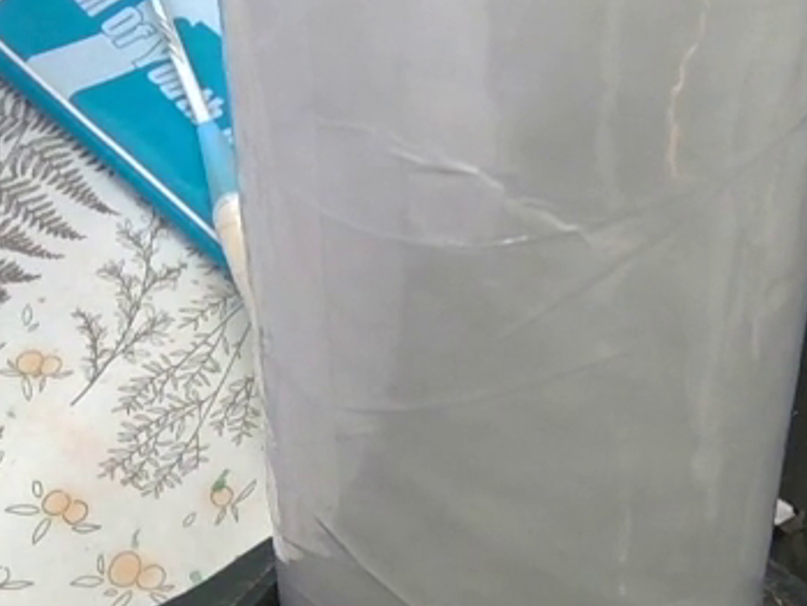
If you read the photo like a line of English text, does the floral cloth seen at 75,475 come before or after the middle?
Before
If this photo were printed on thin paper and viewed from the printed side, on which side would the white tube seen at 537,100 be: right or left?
Right
